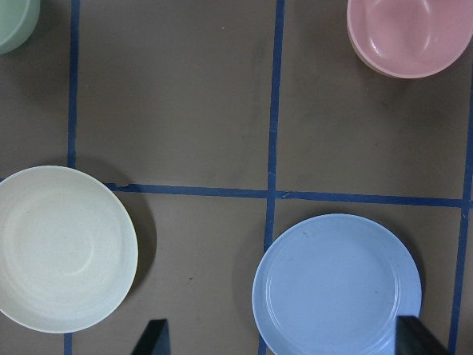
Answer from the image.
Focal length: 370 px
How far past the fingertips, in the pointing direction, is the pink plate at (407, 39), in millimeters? 302
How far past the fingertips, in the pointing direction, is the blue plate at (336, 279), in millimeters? 294
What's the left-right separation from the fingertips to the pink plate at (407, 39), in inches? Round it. right 7
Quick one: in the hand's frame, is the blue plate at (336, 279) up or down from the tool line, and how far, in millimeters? down 84
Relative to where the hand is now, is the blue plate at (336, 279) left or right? right
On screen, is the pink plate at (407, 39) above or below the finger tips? above
